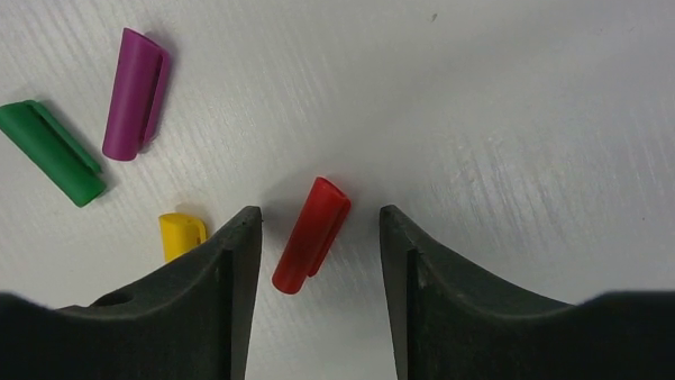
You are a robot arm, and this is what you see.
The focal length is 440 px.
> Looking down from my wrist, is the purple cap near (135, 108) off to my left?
Yes
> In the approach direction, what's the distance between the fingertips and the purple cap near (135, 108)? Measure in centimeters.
2.2
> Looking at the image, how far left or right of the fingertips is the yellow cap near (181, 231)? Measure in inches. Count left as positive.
1.8
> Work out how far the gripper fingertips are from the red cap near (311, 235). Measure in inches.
0.3
